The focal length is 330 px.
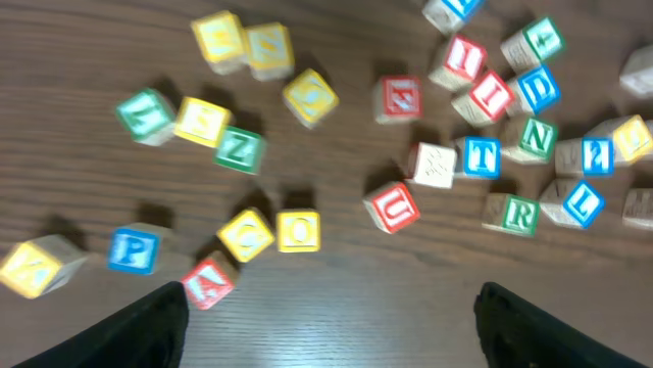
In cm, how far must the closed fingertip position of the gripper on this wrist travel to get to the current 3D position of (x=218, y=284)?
17.4

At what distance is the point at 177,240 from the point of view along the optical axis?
26.9cm

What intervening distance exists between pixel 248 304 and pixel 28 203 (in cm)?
19.0

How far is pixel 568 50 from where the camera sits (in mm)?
308

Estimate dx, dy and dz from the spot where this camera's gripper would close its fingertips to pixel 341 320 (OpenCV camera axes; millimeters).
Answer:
(11, 83, 190)

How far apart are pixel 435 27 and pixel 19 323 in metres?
0.42

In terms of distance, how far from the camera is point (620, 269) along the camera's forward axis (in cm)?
31.5

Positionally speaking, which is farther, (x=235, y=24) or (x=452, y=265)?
(x=452, y=265)

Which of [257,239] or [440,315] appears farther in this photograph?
[440,315]

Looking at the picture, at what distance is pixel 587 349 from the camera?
0.06 metres

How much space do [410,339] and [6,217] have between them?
344 mm

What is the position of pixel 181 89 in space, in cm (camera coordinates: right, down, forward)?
(-12.1, -7.7, 26.9)

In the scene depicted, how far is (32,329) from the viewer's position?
0.26 meters

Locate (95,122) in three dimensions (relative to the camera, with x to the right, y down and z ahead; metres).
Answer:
(-0.187, -0.050, 0.262)

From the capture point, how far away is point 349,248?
0.28m

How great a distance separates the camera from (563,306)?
0.31m

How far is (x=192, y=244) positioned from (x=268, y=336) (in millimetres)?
100

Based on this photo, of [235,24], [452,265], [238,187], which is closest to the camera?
[235,24]

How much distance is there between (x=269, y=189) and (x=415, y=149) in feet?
0.41

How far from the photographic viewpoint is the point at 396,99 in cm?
25.8

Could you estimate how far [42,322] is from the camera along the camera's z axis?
0.848ft

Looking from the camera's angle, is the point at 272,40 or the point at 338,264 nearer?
the point at 272,40

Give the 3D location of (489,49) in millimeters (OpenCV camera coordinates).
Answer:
(145, -122, 298)

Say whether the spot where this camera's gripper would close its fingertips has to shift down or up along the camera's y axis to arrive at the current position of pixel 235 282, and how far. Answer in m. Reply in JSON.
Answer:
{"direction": "down", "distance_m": 0.041}

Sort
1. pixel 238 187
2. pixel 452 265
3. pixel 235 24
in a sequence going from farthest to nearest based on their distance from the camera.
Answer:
pixel 452 265 > pixel 238 187 > pixel 235 24

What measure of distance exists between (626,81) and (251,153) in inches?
13.86

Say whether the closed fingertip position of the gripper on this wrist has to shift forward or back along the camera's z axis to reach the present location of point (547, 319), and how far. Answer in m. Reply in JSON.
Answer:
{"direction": "back", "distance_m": 0.026}
